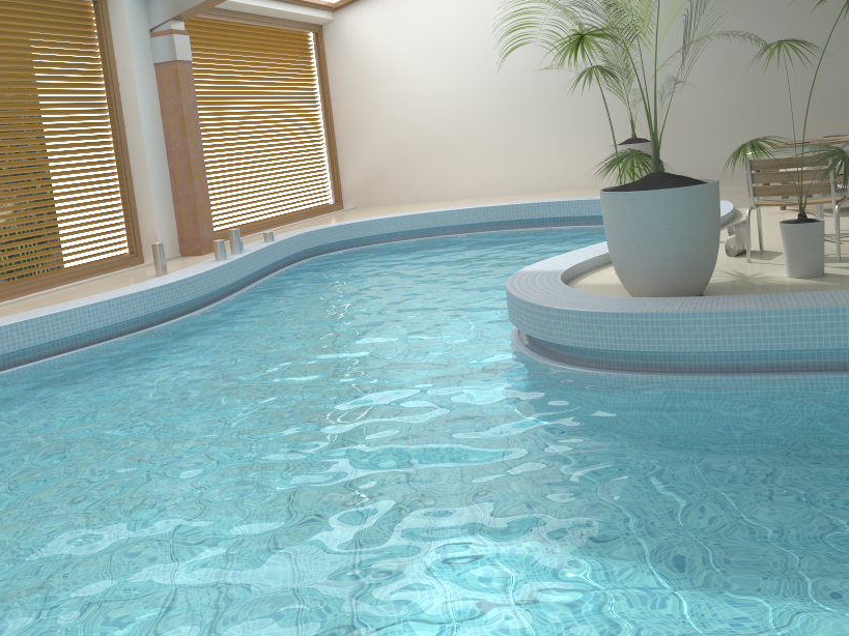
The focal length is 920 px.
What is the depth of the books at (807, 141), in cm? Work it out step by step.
Opposite edges: (785, 143), (824, 140)
Physical size ≈ 28.2 cm
Size in pixels = √((824 − 785)² + (143 − 140)²) = 39 px
Distance = focal length × physical size ÷ size in pixels = 920 × 28.2 ÷ 39 = 665.2 cm
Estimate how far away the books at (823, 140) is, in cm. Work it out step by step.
Opposite edges: (806, 140), (846, 139)
Physical size ≈ 28.4 cm
Size in pixels = √((846 − 806)² + (140 − 139)²) = 40 px
Distance = focal length × physical size ÷ size in pixels = 920 × 28.4 ÷ 40 = 653.2 cm
